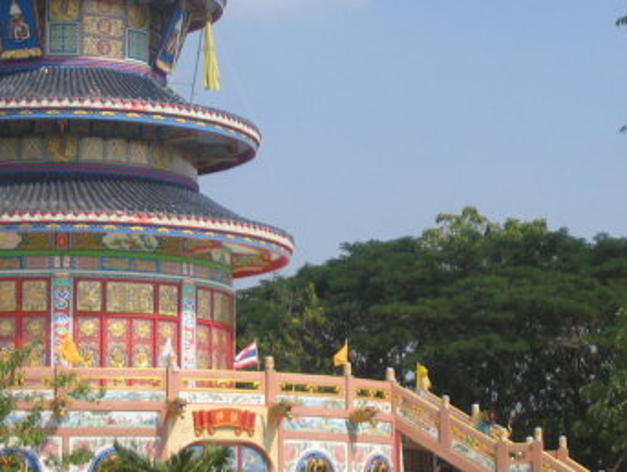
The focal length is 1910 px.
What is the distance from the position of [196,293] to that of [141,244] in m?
2.58

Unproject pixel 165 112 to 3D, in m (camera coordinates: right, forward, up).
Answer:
(-4.28, 54.95, 3.57)

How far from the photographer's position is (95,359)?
53.7 metres

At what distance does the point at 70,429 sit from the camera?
4813cm

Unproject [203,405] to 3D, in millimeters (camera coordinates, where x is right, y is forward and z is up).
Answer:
(-2848, 49525, -4387)

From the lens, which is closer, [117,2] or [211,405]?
[211,405]

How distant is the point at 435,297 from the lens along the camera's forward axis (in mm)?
79877

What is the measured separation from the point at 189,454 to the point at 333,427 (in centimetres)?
1045

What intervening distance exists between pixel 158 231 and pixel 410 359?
87.9 feet

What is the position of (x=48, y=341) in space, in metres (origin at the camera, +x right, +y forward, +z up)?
(-7.47, 53.59, -2.97)

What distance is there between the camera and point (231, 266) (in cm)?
6003

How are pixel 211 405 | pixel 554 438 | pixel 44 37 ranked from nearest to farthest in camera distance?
pixel 211 405
pixel 44 37
pixel 554 438

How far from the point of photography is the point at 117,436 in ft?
159

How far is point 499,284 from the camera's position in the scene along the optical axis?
7764 cm

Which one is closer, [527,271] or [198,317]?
[198,317]

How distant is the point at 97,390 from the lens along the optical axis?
48438 mm

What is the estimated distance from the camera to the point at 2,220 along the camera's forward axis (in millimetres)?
51939

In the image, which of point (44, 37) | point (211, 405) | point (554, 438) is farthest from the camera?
point (554, 438)

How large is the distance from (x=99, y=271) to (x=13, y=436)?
8.54 meters

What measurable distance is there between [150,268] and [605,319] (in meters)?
26.7

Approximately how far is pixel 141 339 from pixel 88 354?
182 cm

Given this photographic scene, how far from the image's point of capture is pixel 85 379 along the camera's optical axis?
48448 millimetres

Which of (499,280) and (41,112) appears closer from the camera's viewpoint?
(41,112)
